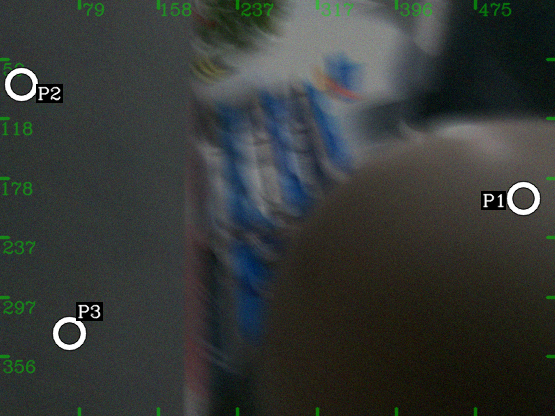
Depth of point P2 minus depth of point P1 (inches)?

About 10 inches.

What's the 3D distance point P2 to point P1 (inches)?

About 16 inches.

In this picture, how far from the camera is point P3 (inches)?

About 12 inches.

